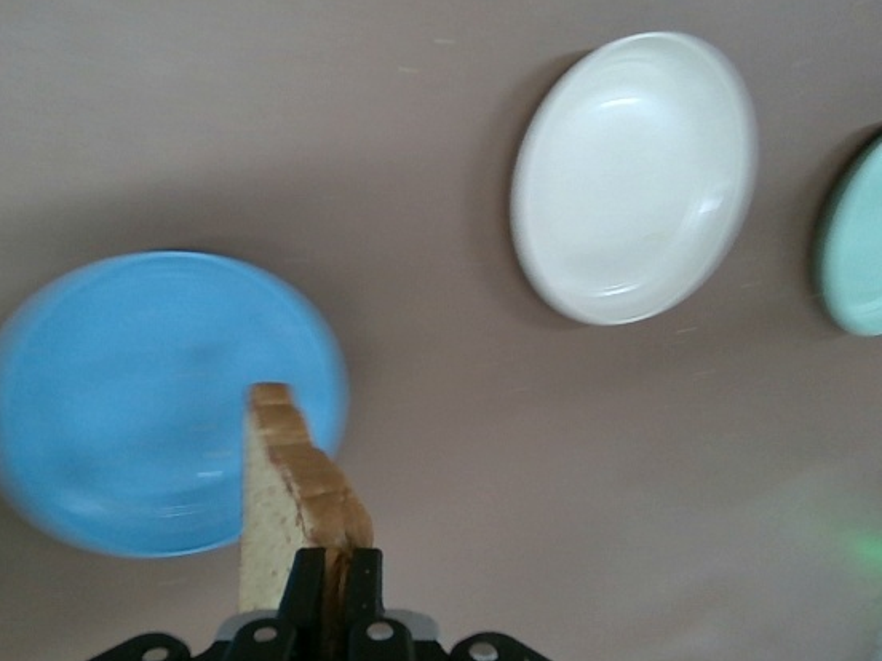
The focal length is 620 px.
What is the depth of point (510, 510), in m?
0.529
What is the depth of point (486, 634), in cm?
11.3
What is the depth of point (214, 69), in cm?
34.3
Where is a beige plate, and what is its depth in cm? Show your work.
Pixel: (633, 176)
Edges: (564, 315), (702, 40)
Size in pixels = sqrt((702 - 564)^2 + (315 - 40)^2) = 308 px
True size: about 21.0 cm
Depth = focal length * true size / size in pixels = 620 * 21.0 / 308 = 42.3 cm
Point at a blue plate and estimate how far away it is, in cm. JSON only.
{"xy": [122, 398], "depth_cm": 37.9}
